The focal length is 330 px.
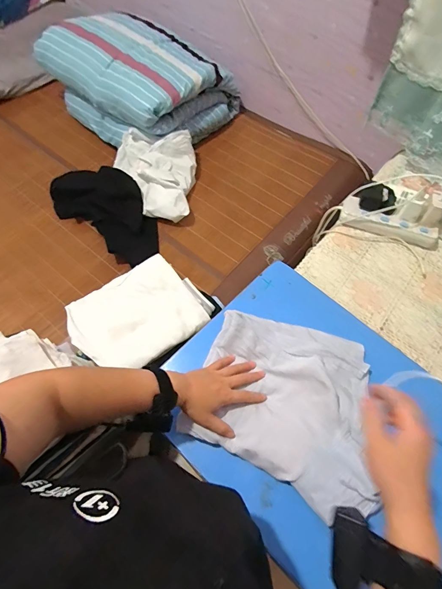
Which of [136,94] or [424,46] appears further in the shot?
[136,94]

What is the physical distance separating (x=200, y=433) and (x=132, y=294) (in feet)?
1.358

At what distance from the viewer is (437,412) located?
59.0 cm

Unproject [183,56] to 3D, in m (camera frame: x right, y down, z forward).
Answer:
(-0.135, -0.863, 1.188)

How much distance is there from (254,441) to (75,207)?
101.9cm

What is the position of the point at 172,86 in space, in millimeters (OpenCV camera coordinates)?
(-162, -701, 1100)

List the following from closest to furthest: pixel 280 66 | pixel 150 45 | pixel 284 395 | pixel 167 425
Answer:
pixel 167 425
pixel 284 395
pixel 150 45
pixel 280 66

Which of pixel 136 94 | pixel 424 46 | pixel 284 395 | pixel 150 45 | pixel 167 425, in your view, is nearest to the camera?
pixel 167 425

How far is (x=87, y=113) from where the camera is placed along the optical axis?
136.0 centimetres

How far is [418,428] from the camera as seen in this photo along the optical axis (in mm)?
330

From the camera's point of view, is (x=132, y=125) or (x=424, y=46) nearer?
(x=424, y=46)

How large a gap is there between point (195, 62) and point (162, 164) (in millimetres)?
386

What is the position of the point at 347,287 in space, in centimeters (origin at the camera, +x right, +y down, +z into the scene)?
(26.5, -1.4, 68.1)

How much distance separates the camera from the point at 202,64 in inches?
47.01

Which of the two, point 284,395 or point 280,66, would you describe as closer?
point 284,395

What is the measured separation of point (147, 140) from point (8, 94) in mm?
825

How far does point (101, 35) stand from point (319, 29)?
807 mm

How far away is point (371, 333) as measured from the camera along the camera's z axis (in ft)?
2.130

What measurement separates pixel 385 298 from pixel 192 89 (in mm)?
964

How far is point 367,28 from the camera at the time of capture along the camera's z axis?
0.995 m

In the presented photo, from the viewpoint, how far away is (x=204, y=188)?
131.0cm

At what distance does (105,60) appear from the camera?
1.151 metres

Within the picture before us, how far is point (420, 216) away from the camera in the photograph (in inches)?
27.63
